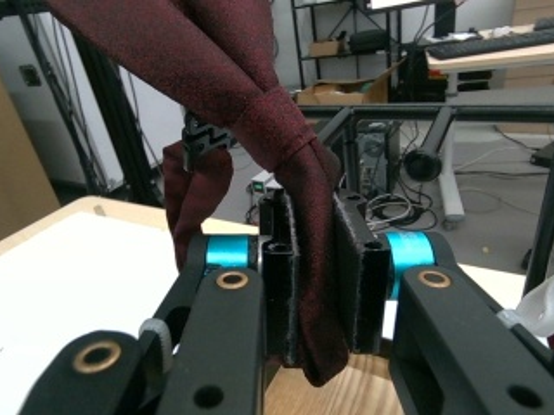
The spot at pixel column 392, row 59 and the dark red cloth at column 284, row 137 differ in depth, and the closer of them is the dark red cloth at column 284, row 137.
Along the camera's viewing axis, the spot at pixel column 33, row 280 is 43.7 centimeters out.
The real-world distance between the spot at pixel column 57, row 95 and the spot at pixel column 253, row 197 is approximately 97.1 centimeters.
